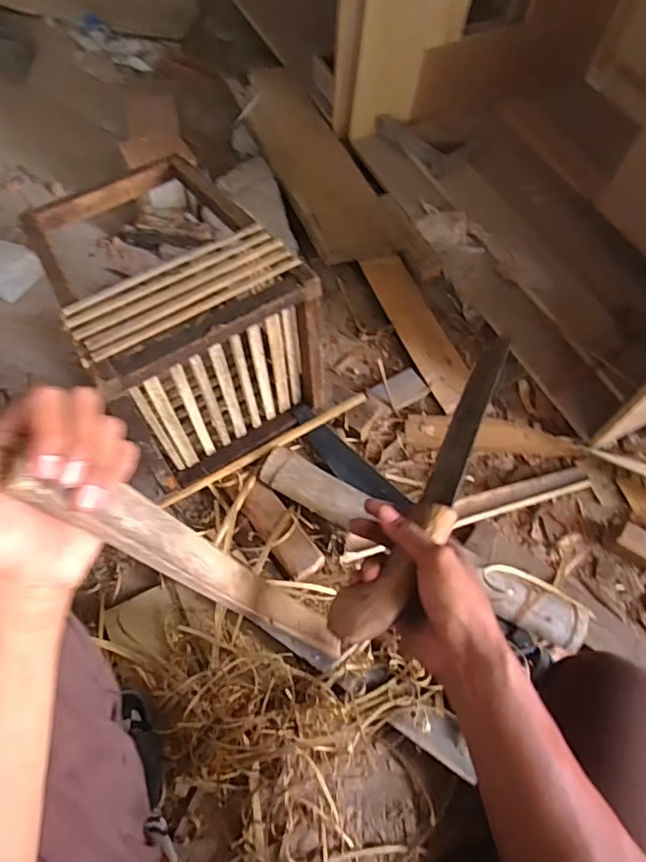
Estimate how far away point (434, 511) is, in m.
0.46
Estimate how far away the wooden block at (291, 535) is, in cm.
82.4
